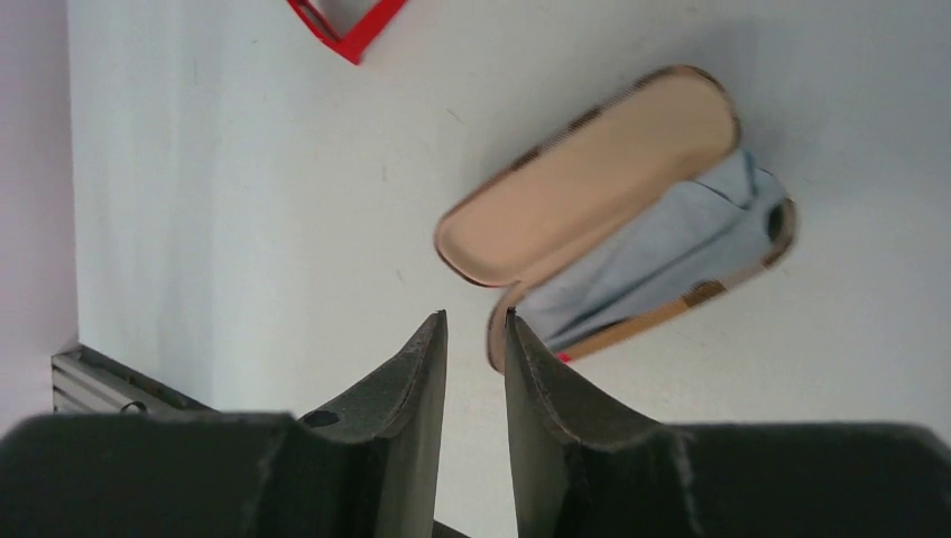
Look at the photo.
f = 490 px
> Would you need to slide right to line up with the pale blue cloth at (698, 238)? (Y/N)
Y
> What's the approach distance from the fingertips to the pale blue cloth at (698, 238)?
81 mm
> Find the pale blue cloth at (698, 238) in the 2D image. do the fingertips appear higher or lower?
lower
